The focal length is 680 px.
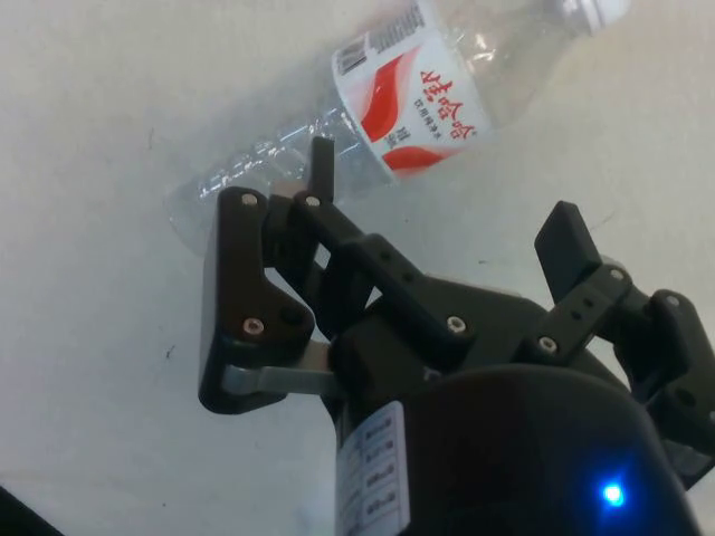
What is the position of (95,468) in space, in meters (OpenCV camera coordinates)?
(-0.222, 0.159, 0.577)

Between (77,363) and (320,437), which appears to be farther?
(320,437)

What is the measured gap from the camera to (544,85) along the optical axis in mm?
346

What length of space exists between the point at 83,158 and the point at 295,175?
11.5 centimetres

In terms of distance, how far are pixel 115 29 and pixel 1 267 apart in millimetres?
183

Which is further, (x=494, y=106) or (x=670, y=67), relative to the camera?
(x=670, y=67)

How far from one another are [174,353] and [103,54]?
22.0 centimetres

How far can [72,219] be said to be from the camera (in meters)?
0.399

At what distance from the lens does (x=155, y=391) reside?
0.510 m

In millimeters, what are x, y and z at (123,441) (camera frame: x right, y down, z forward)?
(-191, 130, 552)

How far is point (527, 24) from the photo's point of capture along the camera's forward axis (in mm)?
310

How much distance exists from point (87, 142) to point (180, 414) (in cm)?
24.3

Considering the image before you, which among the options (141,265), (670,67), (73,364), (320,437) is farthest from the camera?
(320,437)

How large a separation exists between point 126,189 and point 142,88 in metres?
0.065

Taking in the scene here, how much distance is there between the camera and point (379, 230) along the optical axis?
409 mm

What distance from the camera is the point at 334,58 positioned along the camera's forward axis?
0.995 ft

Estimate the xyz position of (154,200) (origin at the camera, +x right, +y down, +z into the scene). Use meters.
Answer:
(-0.117, -0.046, 0.391)

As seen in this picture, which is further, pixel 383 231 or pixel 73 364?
pixel 73 364

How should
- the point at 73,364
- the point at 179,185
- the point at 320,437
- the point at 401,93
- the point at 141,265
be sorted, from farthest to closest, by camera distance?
the point at 320,437 > the point at 73,364 > the point at 141,265 > the point at 179,185 > the point at 401,93

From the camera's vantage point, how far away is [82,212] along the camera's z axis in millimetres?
396

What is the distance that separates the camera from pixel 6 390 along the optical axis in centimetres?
50.4

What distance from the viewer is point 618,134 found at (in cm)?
36.8

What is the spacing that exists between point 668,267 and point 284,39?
0.277 m
